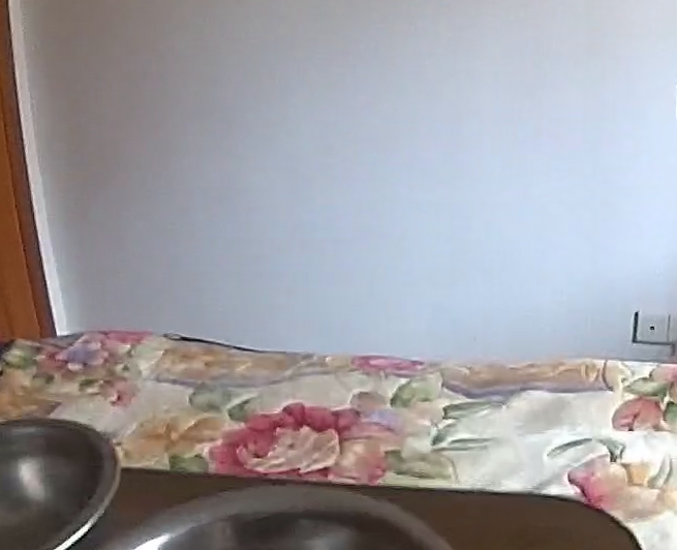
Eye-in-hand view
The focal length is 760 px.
The photo places the spot at pixel (254, 394) at a depth of 1.21 metres.
The distance of the spot at pixel (159, 273) from the spot at pixel (357, 237) is about 0.61 metres.
Measured from the camera, the spot at pixel (139, 490) is 0.32 metres away.
The camera is separated from the spot at pixel (126, 261) by 2.22 metres.
distance from the spot at pixel (126, 261) to the spot at pixel (139, 490) is roughly 1.97 metres
The segment joining the spot at pixel (534, 10) and the spot at pixel (232, 275) has a length of 1.06 metres.
The camera depth at the spot at pixel (534, 10) is 1.68 metres.
The spot at pixel (357, 237) appears at a camera distance of 1.97 metres.
